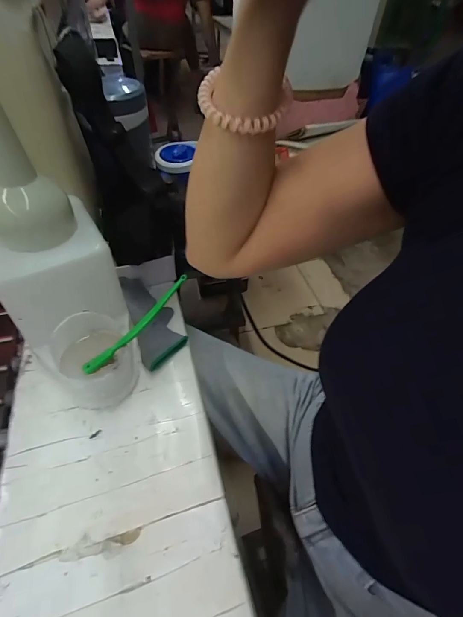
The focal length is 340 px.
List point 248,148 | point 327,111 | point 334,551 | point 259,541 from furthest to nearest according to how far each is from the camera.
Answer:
point 327,111, point 259,541, point 334,551, point 248,148

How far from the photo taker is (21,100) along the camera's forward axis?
37.5 cm

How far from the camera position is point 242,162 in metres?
0.245

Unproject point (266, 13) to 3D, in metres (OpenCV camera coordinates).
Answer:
(0.020, -0.167, 0.192)

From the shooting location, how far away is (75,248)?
40.2 cm

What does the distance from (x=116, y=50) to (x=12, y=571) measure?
6.478 ft

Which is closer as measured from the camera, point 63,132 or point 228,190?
point 228,190

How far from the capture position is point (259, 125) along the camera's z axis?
9.20 inches

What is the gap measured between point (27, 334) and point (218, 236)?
283mm

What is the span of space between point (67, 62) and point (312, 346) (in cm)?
132.8

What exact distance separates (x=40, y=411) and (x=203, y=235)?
1.027 ft

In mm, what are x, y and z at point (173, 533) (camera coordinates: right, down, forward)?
(-59, 229, 346)

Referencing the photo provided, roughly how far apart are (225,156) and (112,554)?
1.235ft

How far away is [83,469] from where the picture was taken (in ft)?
1.260

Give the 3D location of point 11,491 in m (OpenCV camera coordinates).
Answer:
(-0.236, 0.197, 0.365)

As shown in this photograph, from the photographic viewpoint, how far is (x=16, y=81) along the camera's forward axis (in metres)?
0.356

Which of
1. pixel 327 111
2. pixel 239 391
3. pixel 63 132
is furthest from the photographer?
pixel 327 111

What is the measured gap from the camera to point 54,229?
406 millimetres

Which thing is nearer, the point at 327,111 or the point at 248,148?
the point at 248,148

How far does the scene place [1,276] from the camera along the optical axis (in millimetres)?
369

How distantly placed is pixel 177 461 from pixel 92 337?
0.642 ft

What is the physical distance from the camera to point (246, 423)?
52.2cm

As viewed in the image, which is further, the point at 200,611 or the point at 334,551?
the point at 334,551
